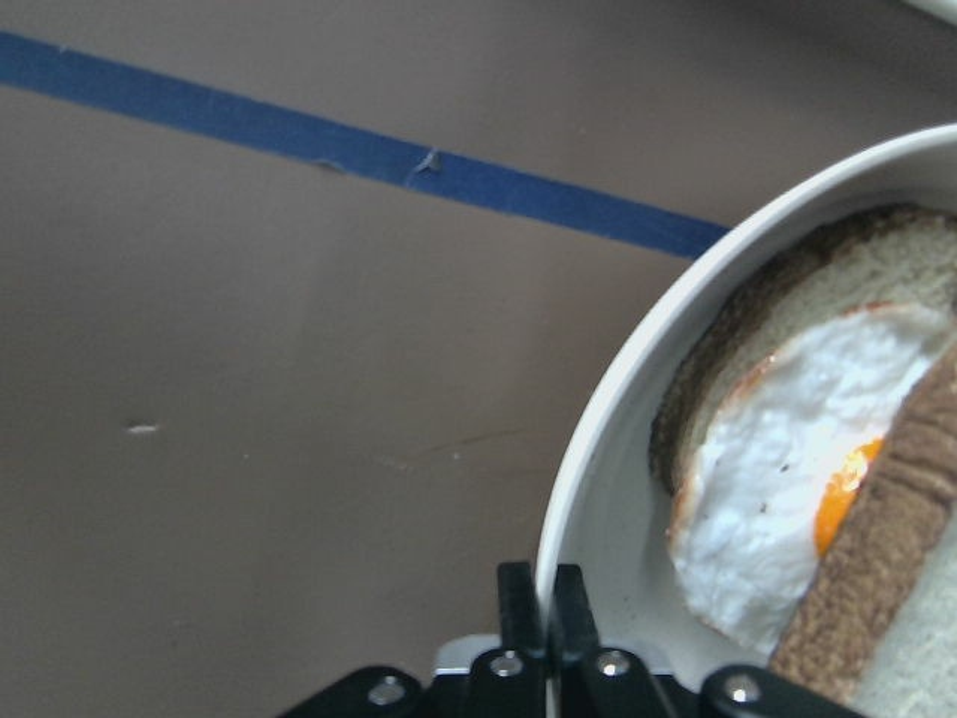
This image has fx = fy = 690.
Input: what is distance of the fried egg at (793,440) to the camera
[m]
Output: 0.150 meters
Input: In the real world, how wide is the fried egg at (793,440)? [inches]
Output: 1.3 inches
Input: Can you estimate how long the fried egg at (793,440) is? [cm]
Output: 7.9 centimeters
